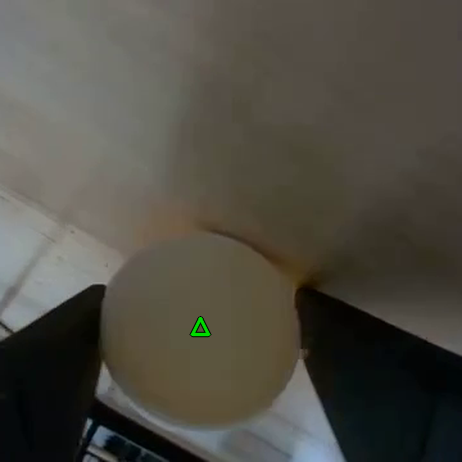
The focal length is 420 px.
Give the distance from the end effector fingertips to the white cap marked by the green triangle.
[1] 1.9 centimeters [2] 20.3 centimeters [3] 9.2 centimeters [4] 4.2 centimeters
[1] 1.9 centimeters
